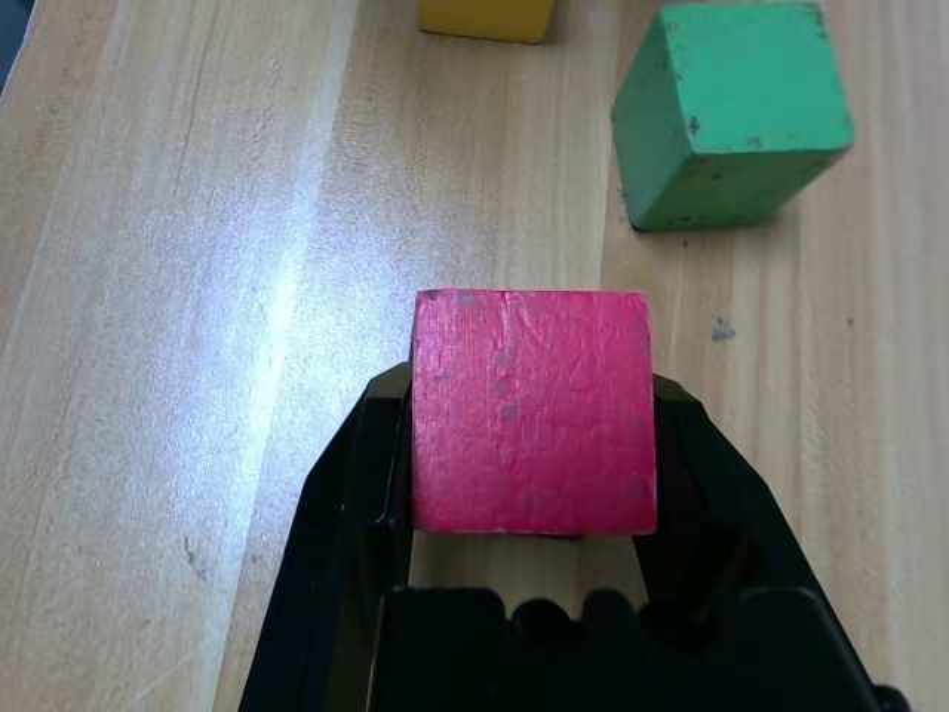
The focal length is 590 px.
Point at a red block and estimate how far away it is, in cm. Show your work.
Location: (536, 438)
Opposite edges: (533, 292), (533, 533)
Apparent size = 533 - 292 = 241 px
Physical size ≈ 4.2 cm
Distance from the camera = focal length × physical size / apparent size = 590 × 4.2 / 241 = 10.3 cm
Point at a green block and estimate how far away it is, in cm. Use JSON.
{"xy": [730, 110], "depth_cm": 13.0}
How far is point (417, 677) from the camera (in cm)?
5.6
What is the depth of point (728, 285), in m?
0.163
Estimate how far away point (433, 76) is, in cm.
17.5
